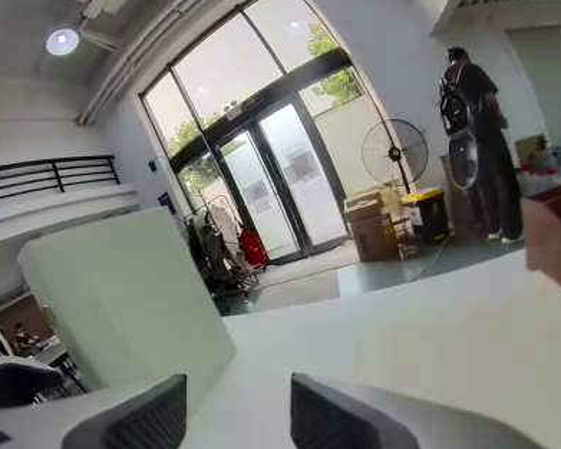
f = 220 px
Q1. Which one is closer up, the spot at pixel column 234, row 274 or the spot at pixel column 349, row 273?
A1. spot at pixel column 349, row 273

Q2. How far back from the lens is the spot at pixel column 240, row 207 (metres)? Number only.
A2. 3.7

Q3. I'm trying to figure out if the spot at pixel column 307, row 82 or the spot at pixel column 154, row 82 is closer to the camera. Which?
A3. spot at pixel column 307, row 82

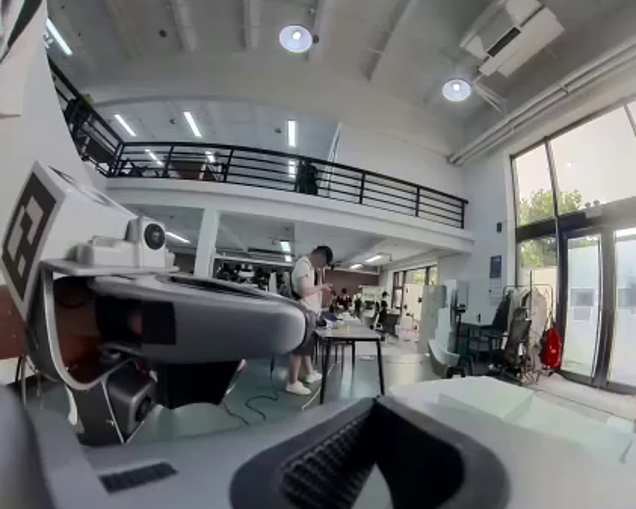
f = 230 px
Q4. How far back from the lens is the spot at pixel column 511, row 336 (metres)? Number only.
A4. 2.1

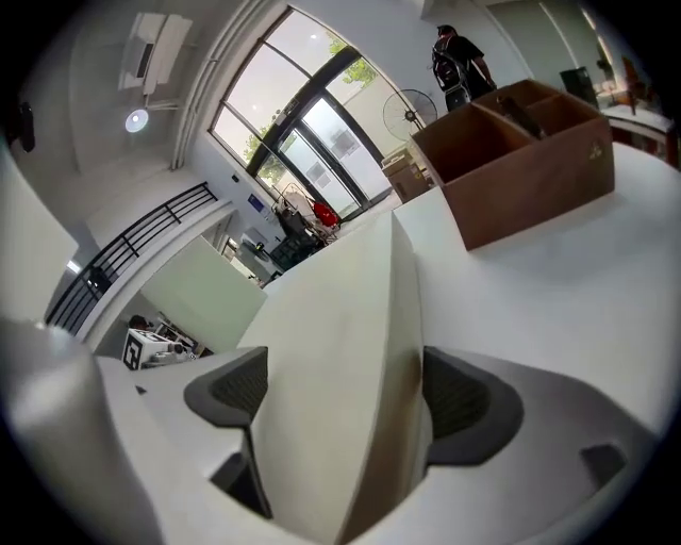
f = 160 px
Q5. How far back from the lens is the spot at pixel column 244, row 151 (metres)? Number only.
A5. 3.1

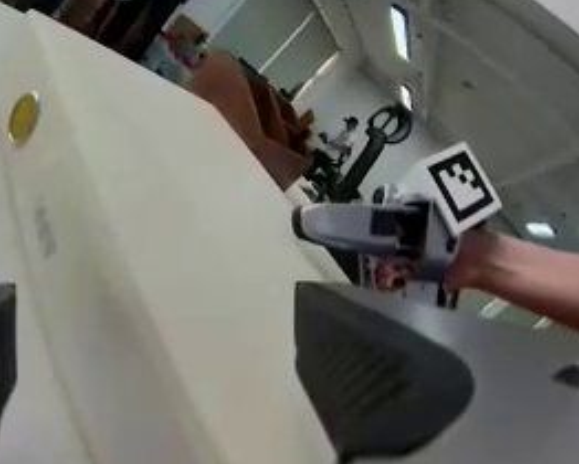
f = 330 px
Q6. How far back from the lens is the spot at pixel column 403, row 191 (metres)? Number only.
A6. 0.3

